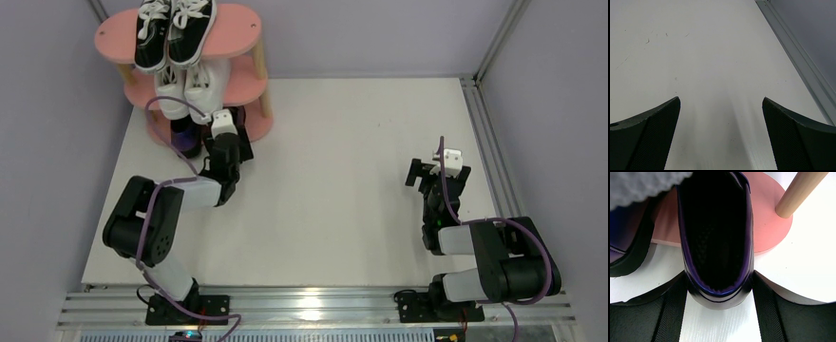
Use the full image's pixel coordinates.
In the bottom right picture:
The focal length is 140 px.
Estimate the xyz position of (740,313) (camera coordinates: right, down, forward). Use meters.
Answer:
(0.026, 0.081, 0.202)

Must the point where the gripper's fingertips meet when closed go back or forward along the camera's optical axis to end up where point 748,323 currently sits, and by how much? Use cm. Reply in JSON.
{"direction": "forward", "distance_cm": 4.7}

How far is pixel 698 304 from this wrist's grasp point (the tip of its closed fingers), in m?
0.078

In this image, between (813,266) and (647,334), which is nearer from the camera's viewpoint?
(647,334)

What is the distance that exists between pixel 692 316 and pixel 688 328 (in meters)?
0.091

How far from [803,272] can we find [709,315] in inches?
6.65

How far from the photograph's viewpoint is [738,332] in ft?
0.633

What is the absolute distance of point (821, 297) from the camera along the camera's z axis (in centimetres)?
22.0

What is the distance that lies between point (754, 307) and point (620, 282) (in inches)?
7.94

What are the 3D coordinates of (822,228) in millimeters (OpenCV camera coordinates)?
(193, -56, 266)

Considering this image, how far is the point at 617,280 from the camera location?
20.2 cm

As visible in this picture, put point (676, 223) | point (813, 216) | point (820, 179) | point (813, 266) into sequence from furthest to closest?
point (813, 216)
point (813, 266)
point (676, 223)
point (820, 179)

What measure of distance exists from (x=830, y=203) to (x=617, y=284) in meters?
0.421

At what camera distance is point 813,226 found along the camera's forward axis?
0.872 feet

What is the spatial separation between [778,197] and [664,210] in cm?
19.4

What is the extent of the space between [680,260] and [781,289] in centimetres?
16.9

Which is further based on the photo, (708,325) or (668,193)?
(668,193)

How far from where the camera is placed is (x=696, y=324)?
0.192 metres

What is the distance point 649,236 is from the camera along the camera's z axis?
0.618ft

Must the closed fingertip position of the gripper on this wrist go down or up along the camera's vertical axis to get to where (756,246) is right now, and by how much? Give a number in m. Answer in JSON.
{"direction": "up", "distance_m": 0.036}

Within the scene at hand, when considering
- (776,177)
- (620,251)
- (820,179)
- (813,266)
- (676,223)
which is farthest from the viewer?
(776,177)

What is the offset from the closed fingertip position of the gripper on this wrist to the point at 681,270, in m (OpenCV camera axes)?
(-0.062, 0.001, 0.066)

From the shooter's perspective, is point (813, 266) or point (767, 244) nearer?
point (767, 244)

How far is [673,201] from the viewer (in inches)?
8.74

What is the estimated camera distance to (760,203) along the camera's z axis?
0.236m

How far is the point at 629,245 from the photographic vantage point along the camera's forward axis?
0.150m

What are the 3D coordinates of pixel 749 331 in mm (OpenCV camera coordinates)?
(36, 103, 193)
